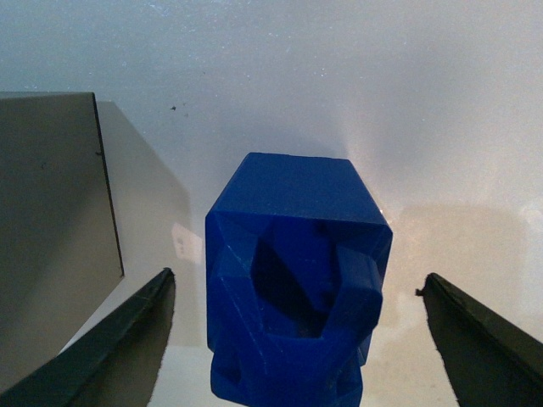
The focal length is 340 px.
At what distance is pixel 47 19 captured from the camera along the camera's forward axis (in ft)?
0.432

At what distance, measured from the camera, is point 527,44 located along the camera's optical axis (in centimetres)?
12.4

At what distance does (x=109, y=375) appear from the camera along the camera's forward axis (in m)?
0.065

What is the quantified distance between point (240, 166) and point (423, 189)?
0.263 feet

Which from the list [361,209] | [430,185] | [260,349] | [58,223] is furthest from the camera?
[430,185]

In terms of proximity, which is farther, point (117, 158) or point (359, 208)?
point (117, 158)

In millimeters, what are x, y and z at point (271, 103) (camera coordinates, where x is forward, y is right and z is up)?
(137, 0, 42)

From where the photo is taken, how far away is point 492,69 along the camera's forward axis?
127mm

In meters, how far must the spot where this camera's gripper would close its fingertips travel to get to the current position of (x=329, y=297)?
0.017

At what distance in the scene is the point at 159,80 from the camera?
0.136 m

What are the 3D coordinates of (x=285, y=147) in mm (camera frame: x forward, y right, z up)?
(142, 6, 25)

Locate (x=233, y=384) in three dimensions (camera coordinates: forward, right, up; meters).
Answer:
(0.076, -0.009, -0.040)

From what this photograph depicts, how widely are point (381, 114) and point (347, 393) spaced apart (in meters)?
0.103

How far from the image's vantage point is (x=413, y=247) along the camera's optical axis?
154mm

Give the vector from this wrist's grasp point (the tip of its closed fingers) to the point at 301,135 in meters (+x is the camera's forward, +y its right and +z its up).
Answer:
(0.040, 0.004, 0.053)

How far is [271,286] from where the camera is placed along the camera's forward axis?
0.281 ft

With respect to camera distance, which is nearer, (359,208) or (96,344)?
(96,344)

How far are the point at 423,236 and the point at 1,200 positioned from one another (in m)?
0.158

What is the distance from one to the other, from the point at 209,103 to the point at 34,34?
0.244ft

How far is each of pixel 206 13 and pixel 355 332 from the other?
0.404 feet

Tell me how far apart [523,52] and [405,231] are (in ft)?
0.266

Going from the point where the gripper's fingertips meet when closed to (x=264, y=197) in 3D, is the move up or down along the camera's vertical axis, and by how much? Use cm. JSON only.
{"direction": "up", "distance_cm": 2.5}

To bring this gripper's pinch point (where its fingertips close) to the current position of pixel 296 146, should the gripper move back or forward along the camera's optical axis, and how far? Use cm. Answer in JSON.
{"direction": "forward", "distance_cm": 4.1}

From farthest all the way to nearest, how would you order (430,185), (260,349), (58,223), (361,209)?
1. (430,185)
2. (58,223)
3. (361,209)
4. (260,349)

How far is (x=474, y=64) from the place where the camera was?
5.02 inches

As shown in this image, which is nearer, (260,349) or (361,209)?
(260,349)

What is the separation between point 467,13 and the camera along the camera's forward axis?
0.122 m
